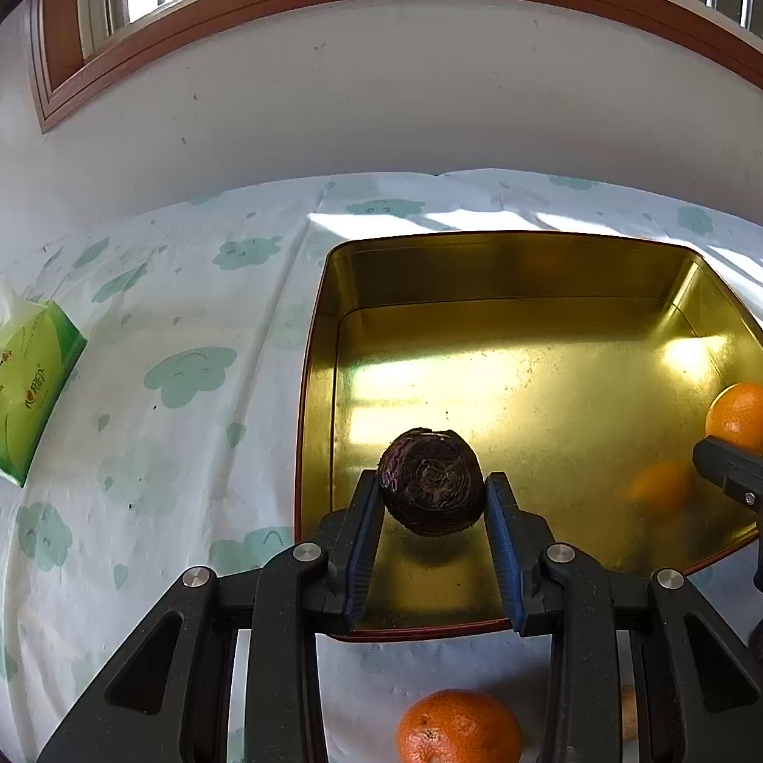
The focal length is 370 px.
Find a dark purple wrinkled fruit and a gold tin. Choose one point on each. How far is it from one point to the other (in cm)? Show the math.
Dark purple wrinkled fruit: at (431, 482), depth ≈ 10.9 cm
Gold tin: at (494, 258), depth ≈ 19.5 cm
Difference in the image plane ≈ 10.3 cm
Depth difference = 19.5 - 10.9 = 8.6 cm
Distance = √(difference in the image plane² + depth difference²) = √(10.3² + 8.6²) = 13.4 cm
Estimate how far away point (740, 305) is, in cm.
16.4
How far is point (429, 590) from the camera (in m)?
0.13
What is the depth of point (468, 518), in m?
0.11
